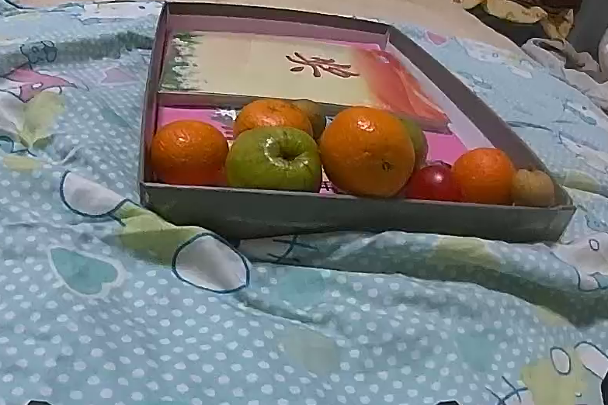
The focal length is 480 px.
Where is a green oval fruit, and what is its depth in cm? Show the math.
Pixel: (266, 156)
Edges: (227, 155), (320, 160)
Span in the image = sqrt((320 - 227)**2 + (160 - 155)**2) = 93 px
True span ~ 3.8 cm
Depth = focal length * true span / span in the image = 480 * 3.8 / 93 = 19.6 cm
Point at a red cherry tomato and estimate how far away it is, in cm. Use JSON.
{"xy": [430, 181], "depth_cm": 21.8}
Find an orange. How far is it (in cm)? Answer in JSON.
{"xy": [366, 145], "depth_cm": 18.0}
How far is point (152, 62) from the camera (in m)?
0.275
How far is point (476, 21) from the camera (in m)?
0.717
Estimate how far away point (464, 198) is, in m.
0.233
